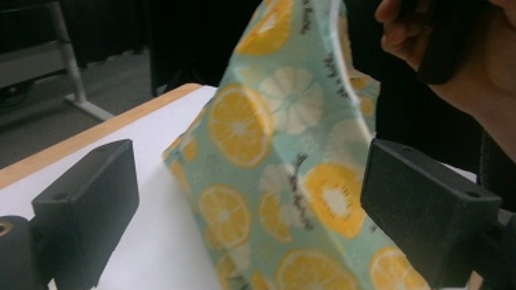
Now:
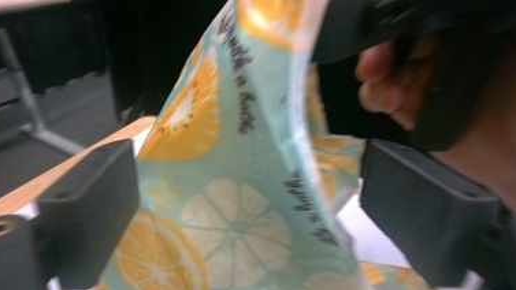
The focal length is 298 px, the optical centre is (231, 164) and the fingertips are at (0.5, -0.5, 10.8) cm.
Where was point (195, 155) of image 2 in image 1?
[272, 50]
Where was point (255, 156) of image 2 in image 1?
[308, 47]
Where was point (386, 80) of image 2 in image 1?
[397, 22]
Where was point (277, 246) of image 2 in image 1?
[314, 109]
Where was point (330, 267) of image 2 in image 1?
[345, 115]
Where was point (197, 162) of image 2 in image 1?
[273, 55]
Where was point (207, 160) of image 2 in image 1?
[279, 54]
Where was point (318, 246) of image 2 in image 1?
[339, 101]
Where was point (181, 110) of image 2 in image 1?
[266, 23]
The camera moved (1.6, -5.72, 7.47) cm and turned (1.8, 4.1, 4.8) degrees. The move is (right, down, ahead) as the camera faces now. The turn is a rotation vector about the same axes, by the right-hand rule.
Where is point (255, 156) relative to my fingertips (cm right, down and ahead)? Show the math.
Match in image 1: (308, 47)
Lens distortion: small
Corrected for the turn = (308, 47) rotated by (-1.8, -4.1, -4.8) degrees = (276, 54)
Parallax in y = 54 − 156 = -102 px
Pixels from centre = 54 − 164 = -110 px
Depth = (focal length × move down − pixels from centre × move ahead) ÷ parallax = (298 × (-5.72) − (-110) × 7.47) ÷ (-102) = (-1704.56 − (-821.7)) ÷ (-102) = -882.86 ÷ (-102) = 8.7 cm
Right of the camera = (x − centre x) × depth ÷ focal length = (255 − 231) × 8.7 ÷ 298 = 0.7 cm
Down from the camera = (y − centre y) × depth ÷ focal length = (156 − 164) × 8.7 ÷ 298 = -0.2 cm
From the fingertips = (right, down, depth) − fingertips = (0.7, -0.2, 8.7) − (0.5, -0.5, 10.8) = (0.2, 0.3, -2.1) cm
Between the fingers? yes
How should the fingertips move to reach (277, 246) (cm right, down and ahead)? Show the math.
Match in image 1: (314, 109)
Lens distortion: small
Corrected for the turn = (314, 109) rotated by (-1.8, -4.1, -4.8) degrees = (287, 114)
Parallax in y = 114 − 246 = -132 px
Pixels from centre = 114 − 164 = -50 px
Depth = (focal length × move down − pixels from centre × move ahead) ÷ parallax = (298 × (-5.72) − (-50) × 7.47) ÷ (-132) = (-1704.56 − (-373.5)) ÷ (-132) = -1331.06 ÷ (-132) = 10.1 cm
Right of the camera = (x − centre x) × depth ÷ focal length = (277 − 231) × 10.1 ÷ 298 = 1.6 cm
Down from the camera = (y − centre y) × depth ÷ focal length = (246 − 164) × 10.1 ÷ 298 = 2.8 cm
From the fingertips = (right, down, depth) − fingertips = (1.6, 2.8, 10.1) − (0.5, -0.5, 10.8) = (1.1, 3.3, -0.7) cm
Between the fingers? no
